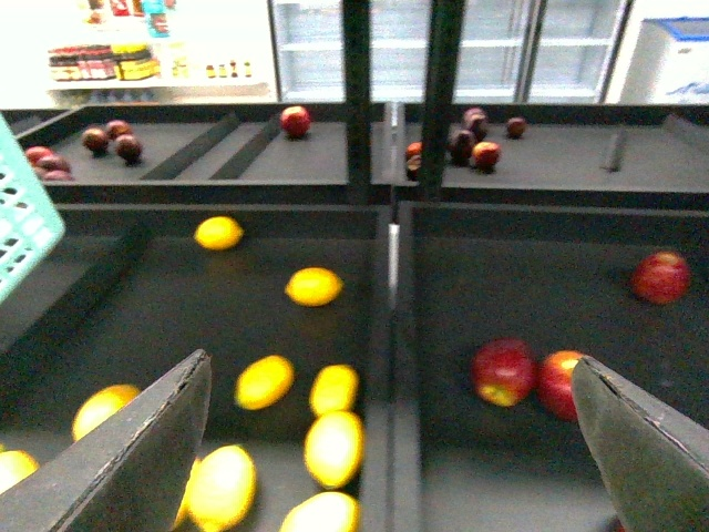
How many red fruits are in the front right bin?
At least three are clearly visible, with a bit of another at the bottom edge.

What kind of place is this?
A grocery store produce section

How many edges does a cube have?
A cube has twelve edges.

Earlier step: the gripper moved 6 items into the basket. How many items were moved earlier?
6 items

Along the viewing direction, how far away is point [170, 493]? (Unit: mm)
About 83 mm.

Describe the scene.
Dark produce bins hold scattered yellow and red fruit, with more fruit in the bins behind. Shelves of bottles and glass-fronted cabinets stand in the background. Two grey gripper fingers reach in from the lower corners.

Find the depth of the lemons at [334, 447]. (Unit: mm)
About 465 mm.

Could you work out the distance between the lemons at [334, 447] and point [314, 395]? (Unit: mm)
About 96 mm.

